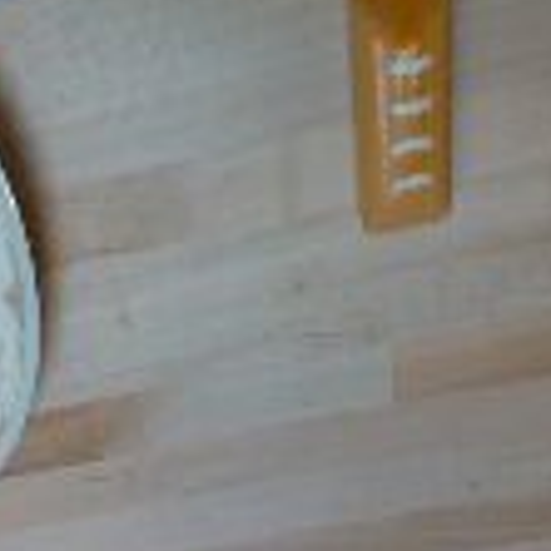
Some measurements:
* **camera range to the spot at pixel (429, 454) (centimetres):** 41.3
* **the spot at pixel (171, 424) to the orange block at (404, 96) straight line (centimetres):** 21.0
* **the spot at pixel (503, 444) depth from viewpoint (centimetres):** 41.2
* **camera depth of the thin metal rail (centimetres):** No thin metal rail in this image
